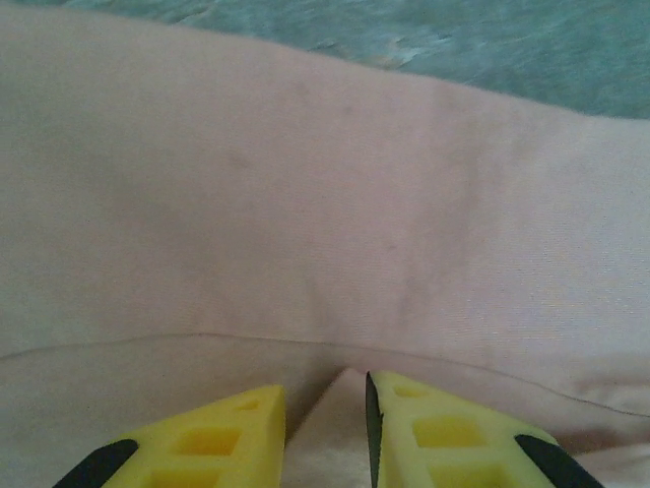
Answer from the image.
viewer distance to the point at x=63, y=158: 8.8 cm.
the point at x=207, y=385 camera distance: 10.3 cm.
sensor-to-point at x=256, y=44 distance: 9.8 cm.
